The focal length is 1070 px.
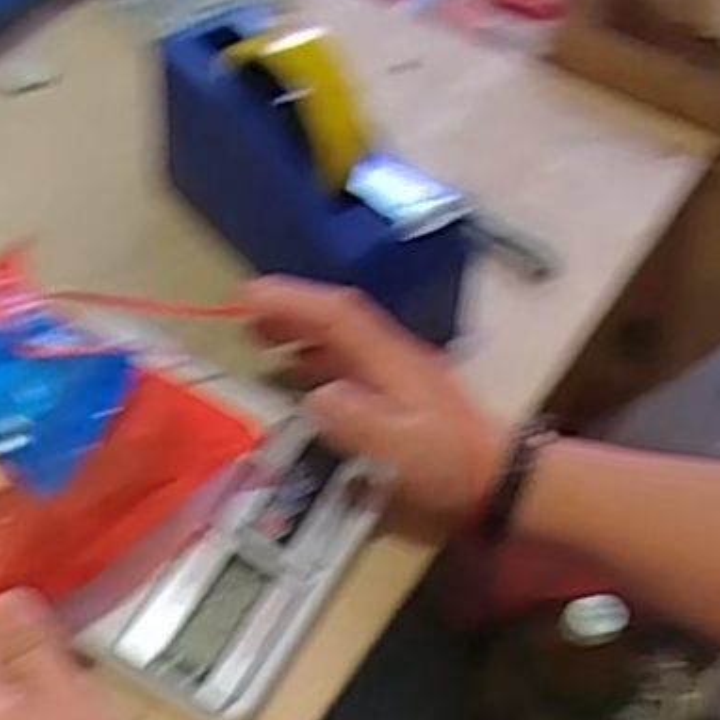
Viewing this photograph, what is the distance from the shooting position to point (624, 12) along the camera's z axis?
3.087ft

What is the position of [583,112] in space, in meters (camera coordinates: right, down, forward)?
(0.143, -0.156, 0.724)

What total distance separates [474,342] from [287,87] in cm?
16.4

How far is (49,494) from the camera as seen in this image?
0.413m

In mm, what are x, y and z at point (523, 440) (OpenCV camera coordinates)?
(73, 37, 485)

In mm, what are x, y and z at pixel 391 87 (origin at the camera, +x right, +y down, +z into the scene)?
(19, -175, 728)

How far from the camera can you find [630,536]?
17.83 inches

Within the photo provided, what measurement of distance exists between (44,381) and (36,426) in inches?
0.76

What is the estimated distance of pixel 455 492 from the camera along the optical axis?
468mm

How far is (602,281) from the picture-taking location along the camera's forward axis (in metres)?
0.645

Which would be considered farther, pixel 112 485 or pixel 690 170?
pixel 690 170

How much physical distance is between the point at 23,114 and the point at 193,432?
0.302 meters

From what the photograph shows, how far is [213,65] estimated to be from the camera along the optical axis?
555 mm

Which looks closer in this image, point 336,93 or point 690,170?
point 336,93

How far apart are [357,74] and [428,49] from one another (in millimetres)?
54

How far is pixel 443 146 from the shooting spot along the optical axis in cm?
69.6

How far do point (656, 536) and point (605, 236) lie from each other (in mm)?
263

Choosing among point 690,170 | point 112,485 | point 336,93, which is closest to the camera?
point 112,485

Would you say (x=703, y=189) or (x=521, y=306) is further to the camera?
(x=703, y=189)

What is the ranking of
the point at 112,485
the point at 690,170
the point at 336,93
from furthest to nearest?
the point at 690,170 > the point at 336,93 > the point at 112,485

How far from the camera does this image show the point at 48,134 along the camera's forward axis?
26.06 inches

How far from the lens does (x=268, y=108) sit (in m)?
0.545

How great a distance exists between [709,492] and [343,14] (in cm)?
45.6
